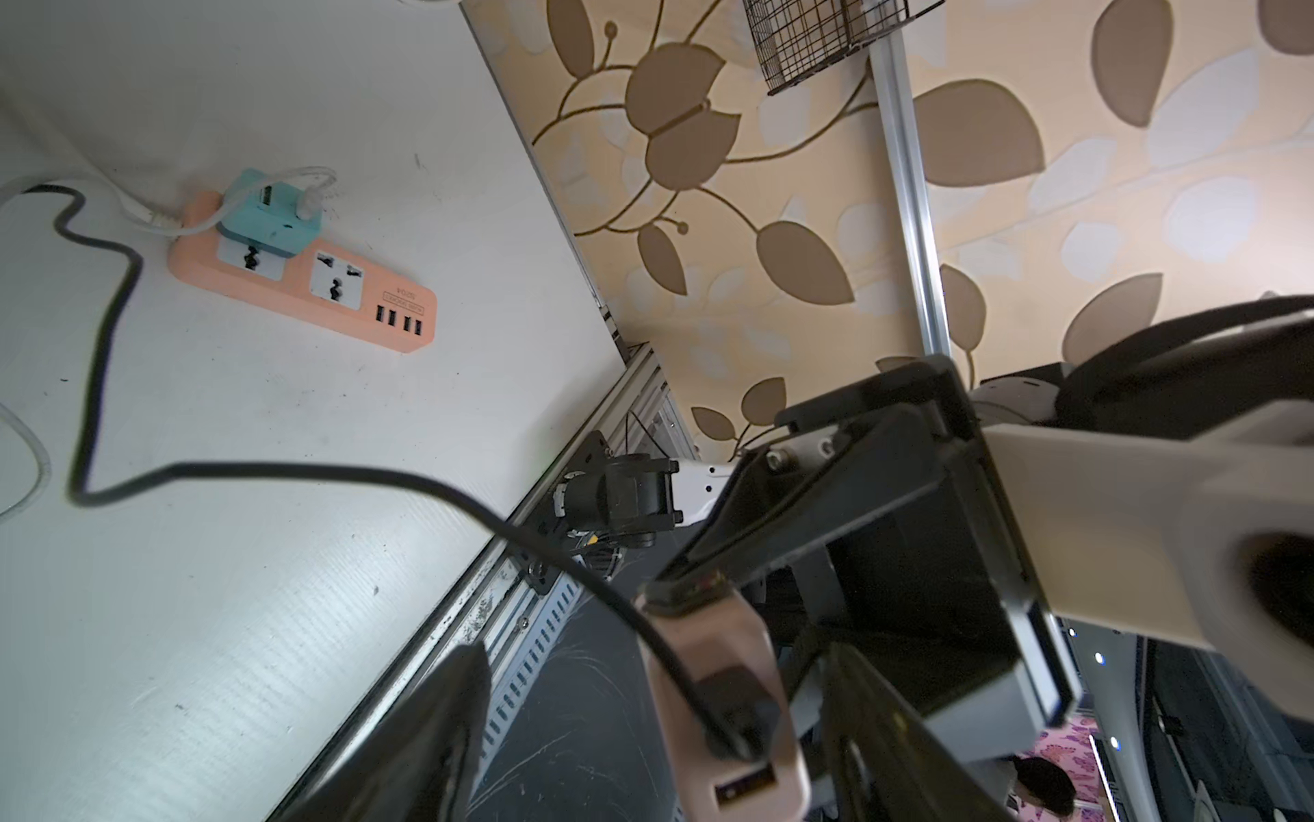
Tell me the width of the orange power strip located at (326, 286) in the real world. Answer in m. 0.056
